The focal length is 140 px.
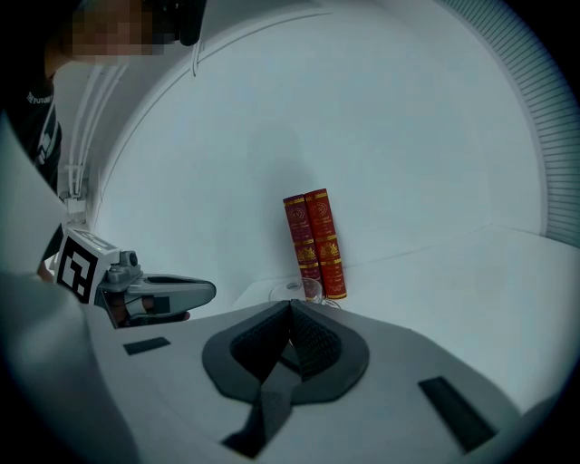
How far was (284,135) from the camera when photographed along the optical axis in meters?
0.423

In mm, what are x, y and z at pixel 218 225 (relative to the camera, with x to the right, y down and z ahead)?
(-306, -33, 546)

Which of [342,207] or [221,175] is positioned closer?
[342,207]

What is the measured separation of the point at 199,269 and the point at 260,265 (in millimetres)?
368

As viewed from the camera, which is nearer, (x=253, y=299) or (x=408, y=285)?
(x=408, y=285)

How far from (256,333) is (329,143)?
0.508 meters

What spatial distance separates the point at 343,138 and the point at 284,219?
0.346 meters

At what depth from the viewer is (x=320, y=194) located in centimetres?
28.4

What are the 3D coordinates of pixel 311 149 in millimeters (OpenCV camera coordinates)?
(70, -281, 415)

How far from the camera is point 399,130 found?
13.01 inches

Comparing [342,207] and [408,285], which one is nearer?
[408,285]

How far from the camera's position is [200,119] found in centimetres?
47.2

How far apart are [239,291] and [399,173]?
0.796m

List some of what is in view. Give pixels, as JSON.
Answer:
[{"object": "cup", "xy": [297, 290]}]

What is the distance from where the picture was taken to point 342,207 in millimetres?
434

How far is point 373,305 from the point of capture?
253 millimetres

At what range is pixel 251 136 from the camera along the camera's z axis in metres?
0.446

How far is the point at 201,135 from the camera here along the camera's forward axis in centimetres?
48.7
